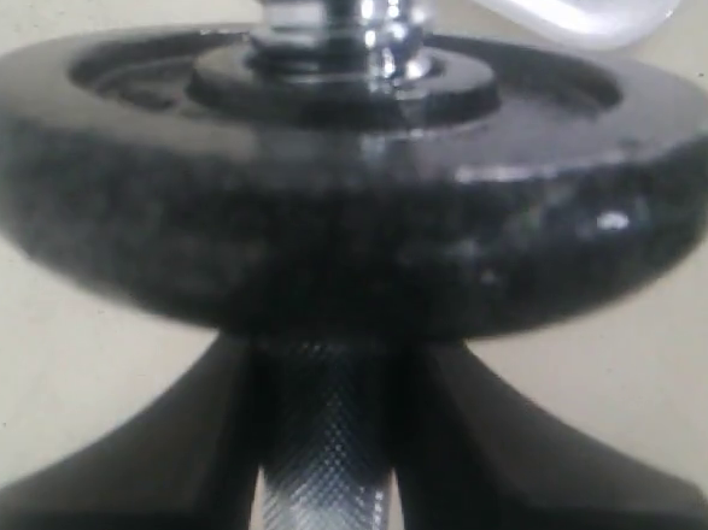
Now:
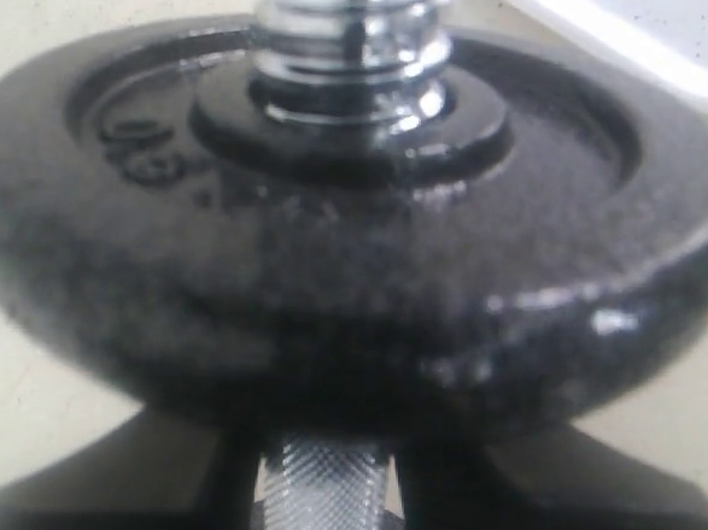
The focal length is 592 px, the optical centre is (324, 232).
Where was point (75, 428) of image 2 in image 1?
[37, 410]
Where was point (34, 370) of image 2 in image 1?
out of view
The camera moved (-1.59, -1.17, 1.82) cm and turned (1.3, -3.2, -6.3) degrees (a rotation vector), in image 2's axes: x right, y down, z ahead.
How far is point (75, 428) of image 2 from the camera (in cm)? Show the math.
Match in image 1: (37, 410)
Lens distortion: small
Corrected for the turn = (37, 410) rotated by (-1.3, 3.2, 6.3) degrees = (57, 390)
Parallax in y = 390 − 428 = -38 px
Pixels from centre = 390 − 232 = 158 px
Depth = (focal length × move down − pixels from centre × move ahead) / parallax = (592 × (-1.17) − 158 × 1.82) / (-38) = (-692.64 − 287.56) / (-38) = -980.2 / (-38) = 25.8 cm
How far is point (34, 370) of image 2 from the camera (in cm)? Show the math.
Match in image 1: out of view, so can't triangulate
Depth ≈ 26.8 cm
